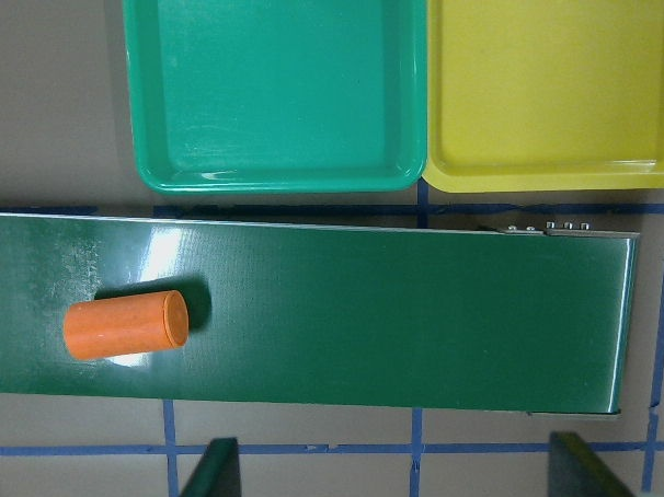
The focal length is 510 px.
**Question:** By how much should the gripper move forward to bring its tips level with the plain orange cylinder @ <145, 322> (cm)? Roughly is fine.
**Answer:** That'd be 23 cm.

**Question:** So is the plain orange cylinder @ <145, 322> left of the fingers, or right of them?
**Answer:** Looks like left.

